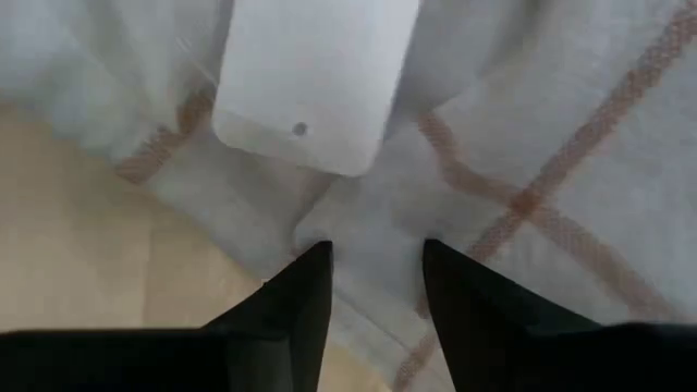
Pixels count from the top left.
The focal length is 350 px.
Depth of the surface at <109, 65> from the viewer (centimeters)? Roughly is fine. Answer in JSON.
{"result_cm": 9}

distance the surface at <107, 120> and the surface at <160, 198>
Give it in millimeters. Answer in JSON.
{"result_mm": 25}

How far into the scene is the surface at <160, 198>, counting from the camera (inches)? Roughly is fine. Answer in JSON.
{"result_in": 4}

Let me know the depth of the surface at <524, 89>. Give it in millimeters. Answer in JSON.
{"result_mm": 98}

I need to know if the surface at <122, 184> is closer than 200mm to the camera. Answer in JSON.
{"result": true}

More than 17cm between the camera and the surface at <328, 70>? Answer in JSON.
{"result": false}

